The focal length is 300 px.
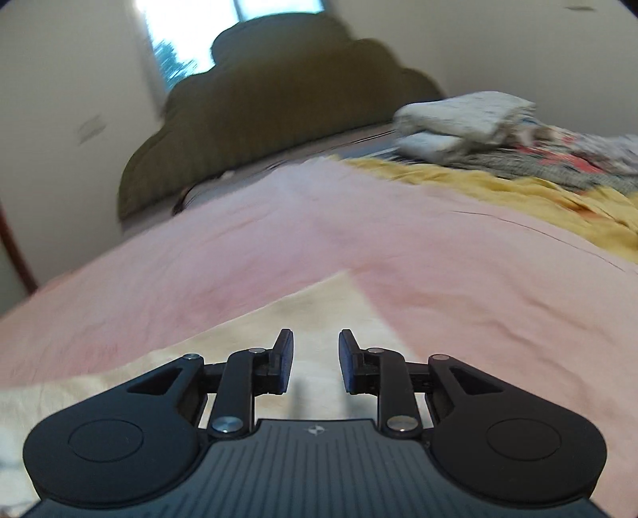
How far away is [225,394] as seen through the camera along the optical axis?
0.07 metres

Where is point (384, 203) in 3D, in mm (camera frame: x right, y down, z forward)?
(94, -89, 406)

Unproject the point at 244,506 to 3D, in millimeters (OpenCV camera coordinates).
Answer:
(-12, 38, 35)

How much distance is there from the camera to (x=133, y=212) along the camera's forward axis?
3.934 feet

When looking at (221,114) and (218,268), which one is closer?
(218,268)

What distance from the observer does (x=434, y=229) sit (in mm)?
312

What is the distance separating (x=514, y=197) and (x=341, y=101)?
1260 mm

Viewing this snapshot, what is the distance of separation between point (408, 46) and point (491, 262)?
1737 millimetres

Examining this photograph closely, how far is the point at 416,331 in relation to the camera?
199 millimetres

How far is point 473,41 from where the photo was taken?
3.771 ft

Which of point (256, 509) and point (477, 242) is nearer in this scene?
point (256, 509)

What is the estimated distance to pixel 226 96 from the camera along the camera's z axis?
45.46 inches

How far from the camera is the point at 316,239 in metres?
0.36

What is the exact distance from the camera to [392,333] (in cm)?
20.4

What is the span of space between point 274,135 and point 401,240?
1198 millimetres

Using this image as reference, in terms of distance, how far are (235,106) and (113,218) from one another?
31.16 inches

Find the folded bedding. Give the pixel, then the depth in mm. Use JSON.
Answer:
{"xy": [458, 119], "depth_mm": 589}
